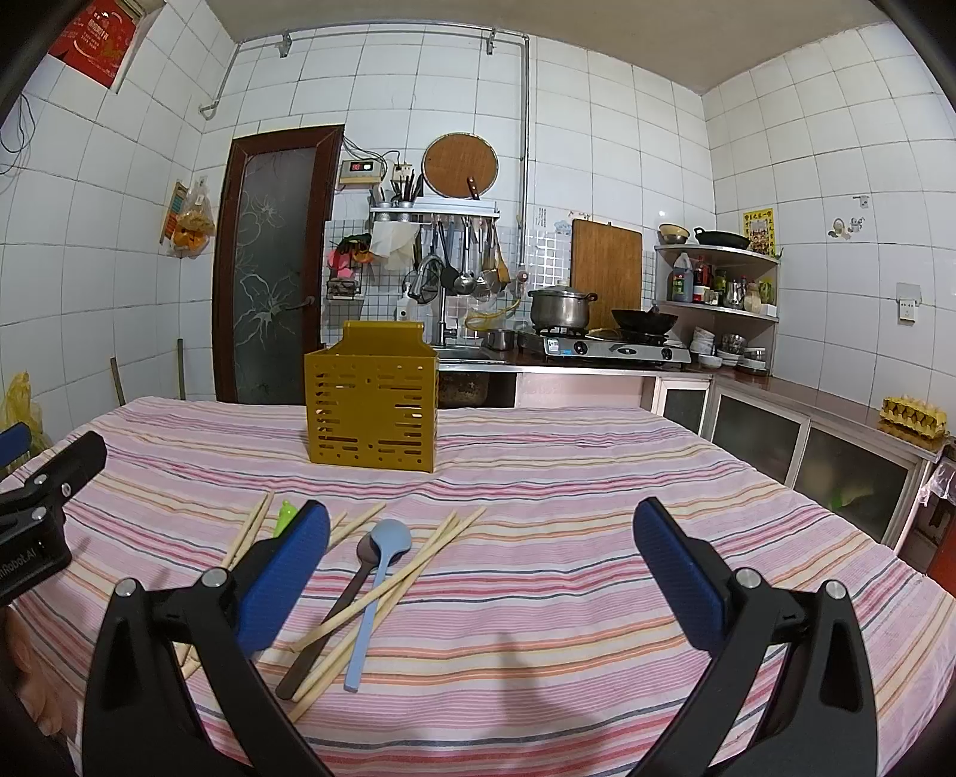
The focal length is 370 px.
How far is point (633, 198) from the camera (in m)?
1.738
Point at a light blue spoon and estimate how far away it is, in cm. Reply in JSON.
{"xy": [364, 633], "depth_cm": 17.0}
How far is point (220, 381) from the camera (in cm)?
160.0
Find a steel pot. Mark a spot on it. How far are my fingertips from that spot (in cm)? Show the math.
Where the fingertips would meet: pixel (482, 494), depth ≈ 12.9 cm
Steel pot: pixel (562, 305), depth ≈ 138.4 cm
Forward = object depth − fingertip depth = 138.4 − 12.9 = 125.5 cm
Right of the fingertips ≈ 32.2 cm
Down from the fingertips ≈ -37.6 cm
Distance = √(forward² + right² + down²) = √(125.5² + 32.2² + (-37.6)²) = 134.9 cm
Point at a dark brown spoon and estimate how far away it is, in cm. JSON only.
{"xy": [313, 654], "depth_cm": 14.8}
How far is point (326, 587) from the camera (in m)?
0.209
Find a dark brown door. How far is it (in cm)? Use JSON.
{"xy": [272, 263], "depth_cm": 153.0}
